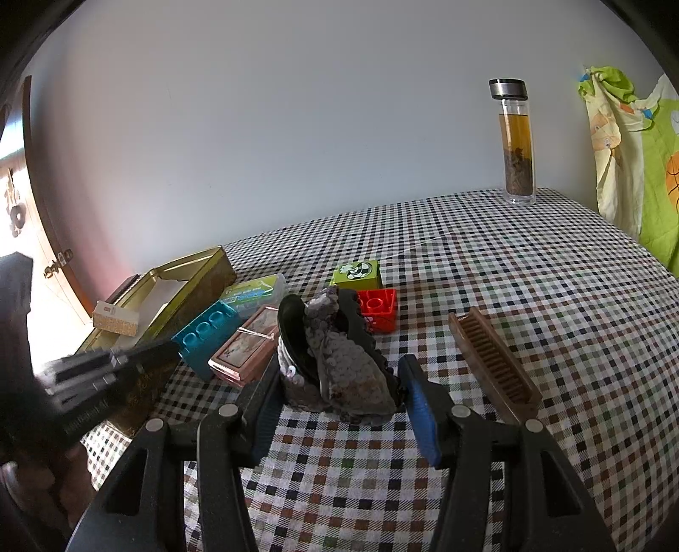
Input: Guess how far the red brick near (378, 308) is from the lens. Answer in a sentence.
Output: Looking through the camera, the red brick near (378, 308) is about 19.7cm away.
Input: Guess how far the brown comb near (494, 364) is from the lens. Answer in a sentence.
Output: Looking through the camera, the brown comb near (494, 364) is about 13.5cm away.
Input: Guess how far the green brick near (356, 274) is from the lens. Answer in a sentence.
Output: Looking through the camera, the green brick near (356, 274) is about 22.4cm away.
Input: Guess how far the pink card box near (248, 339) is from the lens. Answer in a sentence.
Output: Looking through the camera, the pink card box near (248, 339) is about 17.8cm away.
Input: Guess how far the grey sequined hair clip near (339, 352) is from the lens. Answer in a sentence.
Output: Looking through the camera, the grey sequined hair clip near (339, 352) is about 10.0cm away.
Input: Guess how far point (287, 425) is from the lens. Answer in a sentence.
Output: Looking through the camera, point (287, 425) is about 15.2cm away.
Input: Could you estimate how far the floss box near (255, 292) is from the camera? Answer in a sentence.
Output: The z-distance from the camera to the floss box near (255, 292) is 25.7cm.
